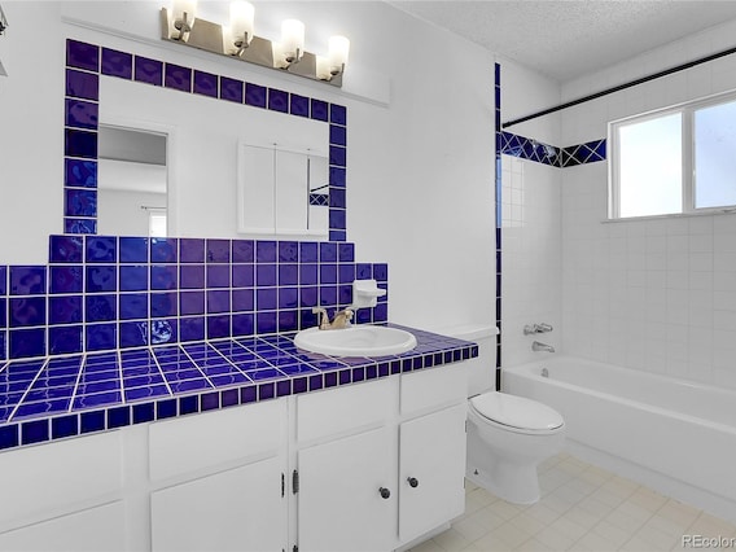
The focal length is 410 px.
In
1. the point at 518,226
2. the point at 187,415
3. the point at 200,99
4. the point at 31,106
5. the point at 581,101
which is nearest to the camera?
the point at 187,415

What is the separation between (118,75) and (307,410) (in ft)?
4.36

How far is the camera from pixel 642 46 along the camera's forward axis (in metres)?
2.64

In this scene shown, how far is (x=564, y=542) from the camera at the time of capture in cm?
174

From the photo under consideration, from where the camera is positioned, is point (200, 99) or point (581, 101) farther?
point (581, 101)

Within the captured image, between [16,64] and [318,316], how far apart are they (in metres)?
1.39

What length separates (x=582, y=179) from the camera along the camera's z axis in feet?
9.88

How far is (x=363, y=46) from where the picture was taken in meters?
2.04

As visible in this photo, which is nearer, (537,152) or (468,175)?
(468,175)

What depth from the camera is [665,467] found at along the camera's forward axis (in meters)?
2.10

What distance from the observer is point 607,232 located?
9.52 feet

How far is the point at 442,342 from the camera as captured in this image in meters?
1.68

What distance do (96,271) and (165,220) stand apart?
290 mm

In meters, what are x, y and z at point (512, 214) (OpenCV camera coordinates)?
(0.95, -0.41, 2.75)

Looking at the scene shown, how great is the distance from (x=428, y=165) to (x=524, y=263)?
3.46 feet

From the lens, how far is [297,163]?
183 centimetres

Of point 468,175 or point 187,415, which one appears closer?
point 187,415

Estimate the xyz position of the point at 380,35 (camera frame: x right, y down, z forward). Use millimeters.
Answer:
(60, -1225, 2100)

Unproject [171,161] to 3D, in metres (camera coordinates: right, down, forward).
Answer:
(-0.74, -0.43, 1.52)

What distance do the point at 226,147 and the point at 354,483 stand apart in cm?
135

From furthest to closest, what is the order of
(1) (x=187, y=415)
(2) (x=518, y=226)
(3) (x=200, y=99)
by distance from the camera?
(2) (x=518, y=226) → (3) (x=200, y=99) → (1) (x=187, y=415)

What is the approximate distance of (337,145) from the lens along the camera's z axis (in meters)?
1.95

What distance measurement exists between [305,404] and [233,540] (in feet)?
1.33
